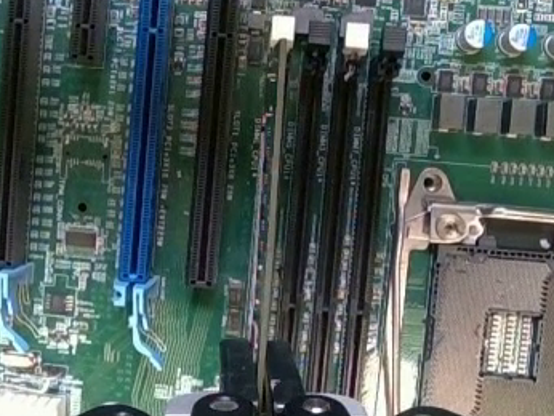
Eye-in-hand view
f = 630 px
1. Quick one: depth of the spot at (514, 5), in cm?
about 19.5 centimetres
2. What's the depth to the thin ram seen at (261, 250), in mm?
about 196 millimetres
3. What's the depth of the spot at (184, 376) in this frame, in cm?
about 20.0 centimetres
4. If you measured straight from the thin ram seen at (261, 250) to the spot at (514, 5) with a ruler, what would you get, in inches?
about 4.2 inches
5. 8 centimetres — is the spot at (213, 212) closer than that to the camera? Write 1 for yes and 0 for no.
0
